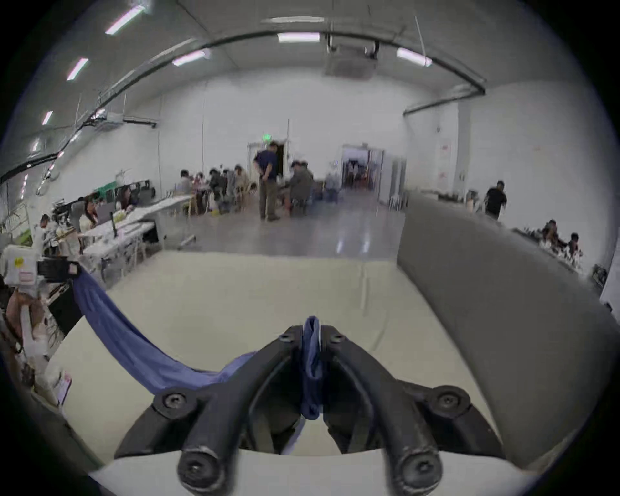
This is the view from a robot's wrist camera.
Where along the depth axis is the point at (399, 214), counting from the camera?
524 cm.
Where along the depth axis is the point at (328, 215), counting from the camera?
456 cm.
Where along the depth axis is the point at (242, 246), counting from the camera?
269 cm.
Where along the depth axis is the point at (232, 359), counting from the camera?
55 cm.
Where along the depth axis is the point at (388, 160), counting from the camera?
563 cm.
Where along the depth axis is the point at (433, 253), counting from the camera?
81 cm.
